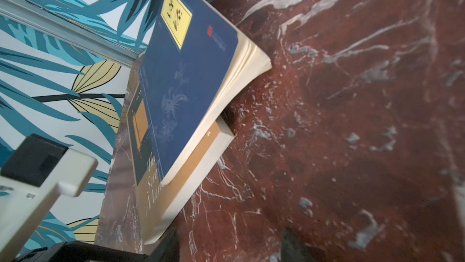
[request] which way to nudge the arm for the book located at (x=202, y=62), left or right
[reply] Left.
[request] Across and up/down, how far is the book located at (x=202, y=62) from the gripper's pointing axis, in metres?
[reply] Move 0.021 metres to the left and 0.073 metres up.
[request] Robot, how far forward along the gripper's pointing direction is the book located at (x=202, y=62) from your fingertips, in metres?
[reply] Close to 0.082 metres.
